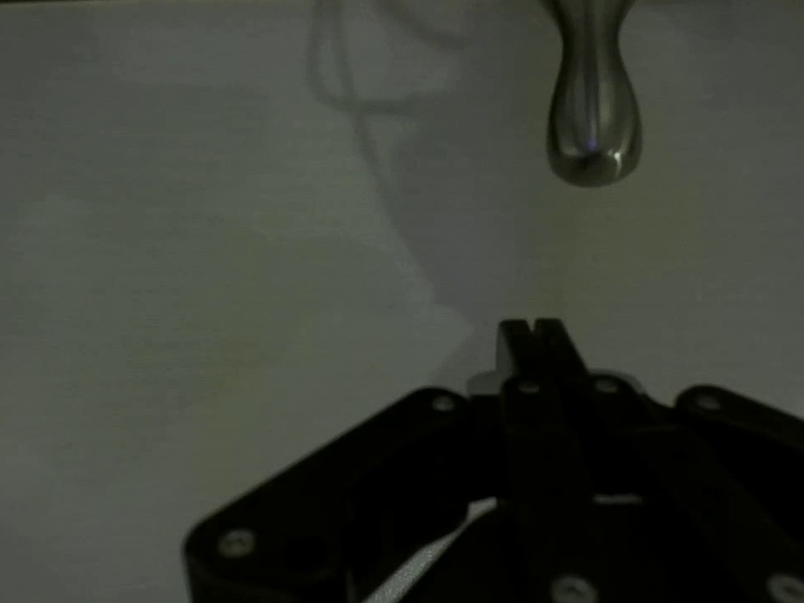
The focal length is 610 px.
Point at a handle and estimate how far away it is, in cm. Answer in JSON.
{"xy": [593, 122], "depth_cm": 18.5}
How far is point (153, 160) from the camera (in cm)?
33.2
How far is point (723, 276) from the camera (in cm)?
30.5
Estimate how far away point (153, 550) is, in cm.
34.5
